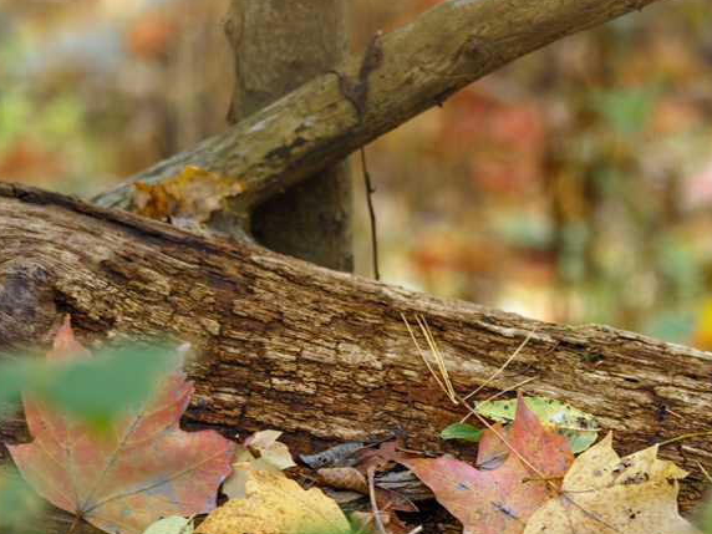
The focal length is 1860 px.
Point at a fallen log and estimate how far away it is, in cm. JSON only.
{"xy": [243, 342], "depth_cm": 95.9}
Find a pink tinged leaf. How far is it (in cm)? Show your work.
Position in the image: (123, 458)
Endpoints: (13, 446), (225, 474)
Span in the image = √((225 - 13)² + (474 - 446)²) = 214 px
Real span ≈ 10.4 cm
Distance = focal length · real span / span in the image = 1860 · 10.4 / 214 = 90.4 cm
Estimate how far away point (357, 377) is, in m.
0.965
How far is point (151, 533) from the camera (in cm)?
89.4
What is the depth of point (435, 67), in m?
1.026
